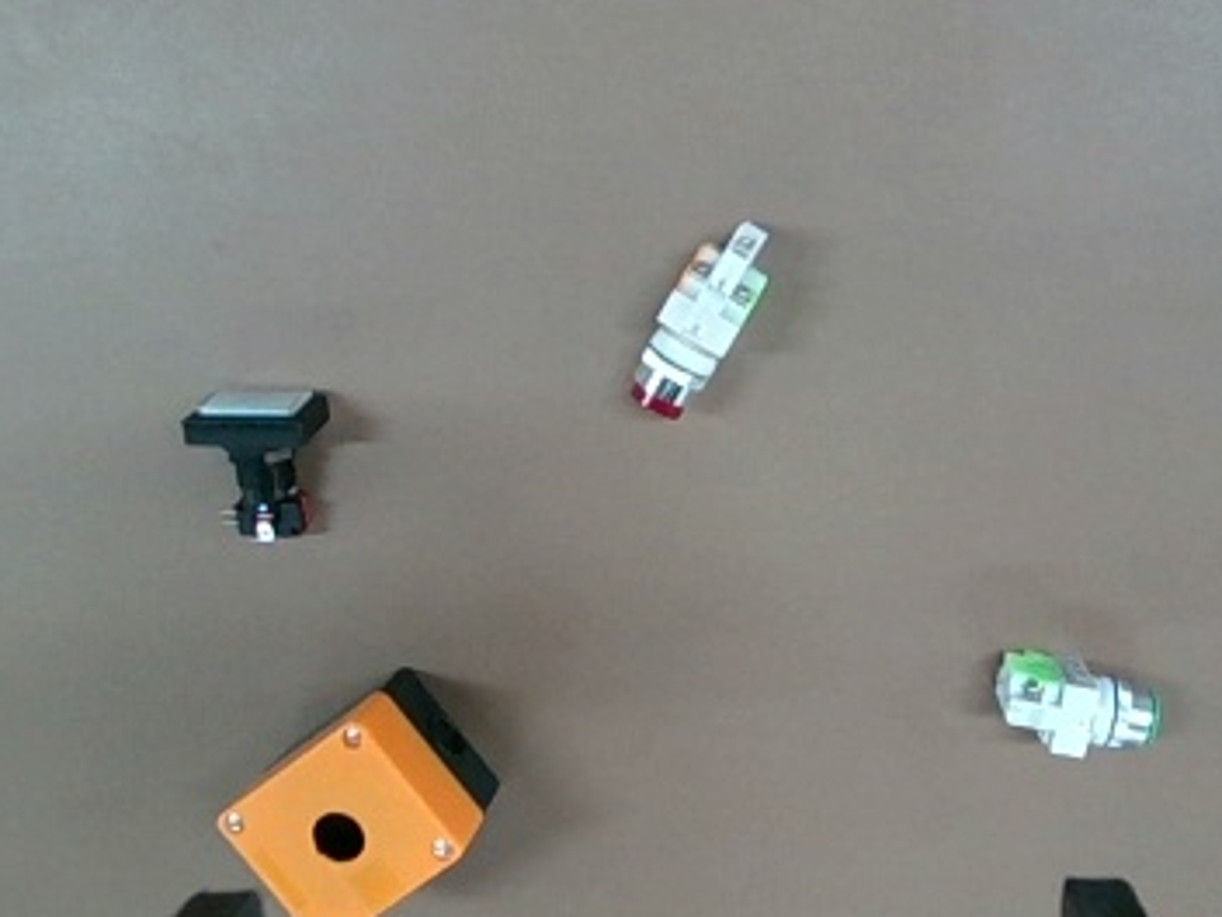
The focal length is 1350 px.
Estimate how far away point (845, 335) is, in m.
0.555
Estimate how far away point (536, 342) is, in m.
0.563
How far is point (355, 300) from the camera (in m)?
0.564
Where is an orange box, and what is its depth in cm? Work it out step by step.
Pixel: (380, 800)
Opposite edges: (310, 742), (420, 885)
Size in the image = sqrt((420 - 310)^2 + (885 - 742)^2) = 180 px
Actual size ≈ 7.3 cm
Depth = focal length * actual size / size in the image = 1350 * 7.3 / 180 = 54.8 cm
